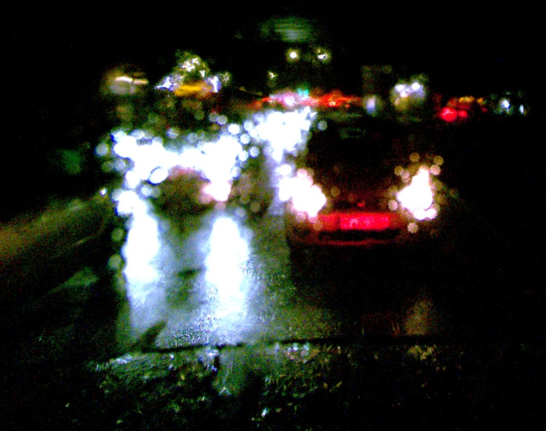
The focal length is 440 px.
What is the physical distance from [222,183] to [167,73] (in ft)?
244

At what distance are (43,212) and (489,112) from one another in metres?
53.7

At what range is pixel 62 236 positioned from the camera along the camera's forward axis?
4104 mm

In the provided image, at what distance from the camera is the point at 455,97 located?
65477mm

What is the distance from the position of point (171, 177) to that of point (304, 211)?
4.45 meters

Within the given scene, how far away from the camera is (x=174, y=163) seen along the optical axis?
8.59 metres

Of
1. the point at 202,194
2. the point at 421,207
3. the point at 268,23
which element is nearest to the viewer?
the point at 421,207

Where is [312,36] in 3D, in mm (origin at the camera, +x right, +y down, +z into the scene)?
(1769, -8332, 19989)

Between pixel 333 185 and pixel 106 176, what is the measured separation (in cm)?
234

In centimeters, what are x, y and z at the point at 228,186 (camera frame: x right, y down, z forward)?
(-79, -58, 891)

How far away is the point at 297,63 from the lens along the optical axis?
76.2 m

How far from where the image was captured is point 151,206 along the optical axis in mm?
8654

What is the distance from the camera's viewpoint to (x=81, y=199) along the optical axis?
4.53 metres

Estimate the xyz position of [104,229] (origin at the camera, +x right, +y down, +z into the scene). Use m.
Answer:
(-1.52, 0.09, 4.67)

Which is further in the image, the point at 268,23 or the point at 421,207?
the point at 268,23

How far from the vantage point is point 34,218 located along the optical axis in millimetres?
3891

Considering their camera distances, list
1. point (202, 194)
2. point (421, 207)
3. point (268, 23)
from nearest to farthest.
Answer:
point (421, 207)
point (202, 194)
point (268, 23)

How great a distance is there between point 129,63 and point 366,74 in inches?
875

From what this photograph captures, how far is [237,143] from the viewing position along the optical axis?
382 inches

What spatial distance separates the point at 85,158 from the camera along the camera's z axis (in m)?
4.85

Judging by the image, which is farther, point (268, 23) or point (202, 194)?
point (268, 23)

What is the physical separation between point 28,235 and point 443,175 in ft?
25.9
